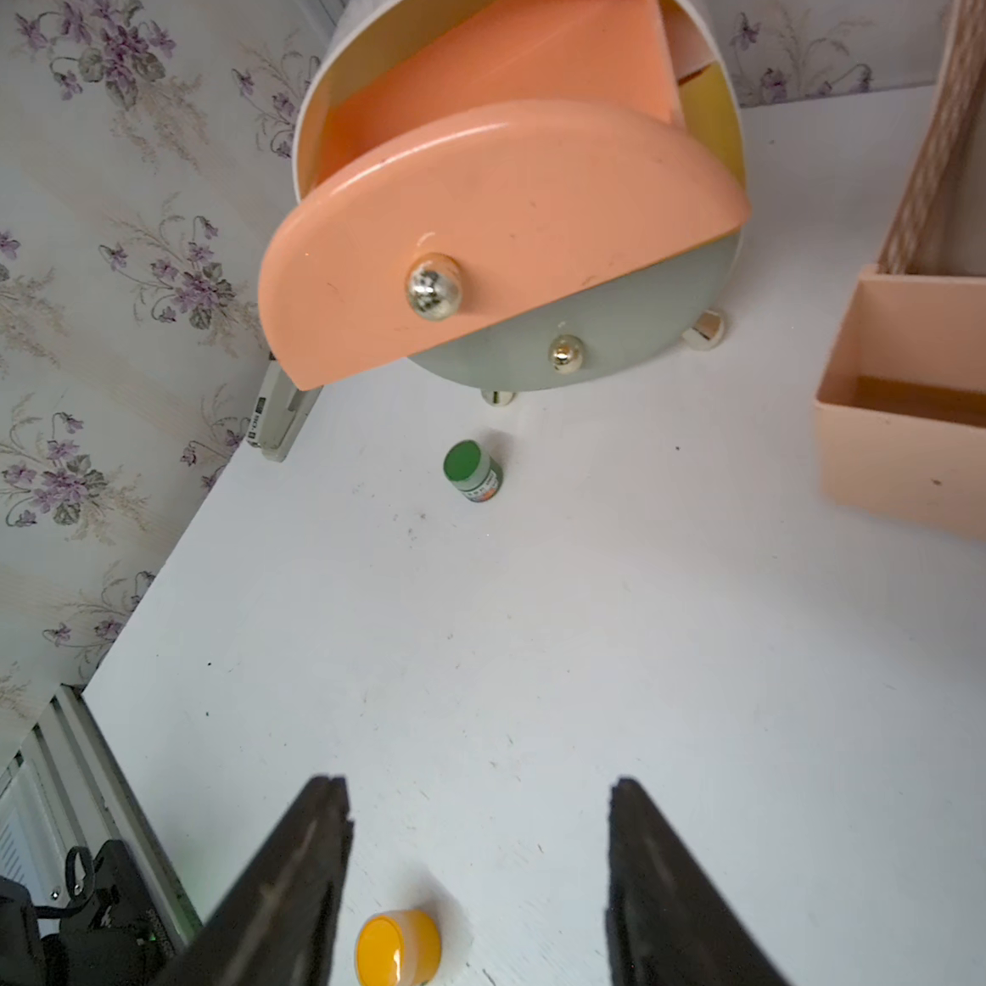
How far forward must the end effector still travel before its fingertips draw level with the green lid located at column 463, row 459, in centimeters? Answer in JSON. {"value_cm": 30.9}
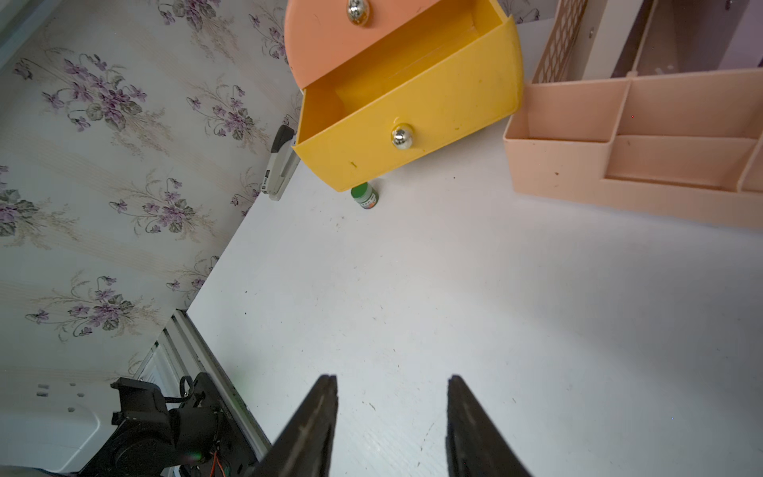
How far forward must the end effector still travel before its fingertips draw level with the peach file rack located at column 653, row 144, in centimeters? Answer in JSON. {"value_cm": 17.2}
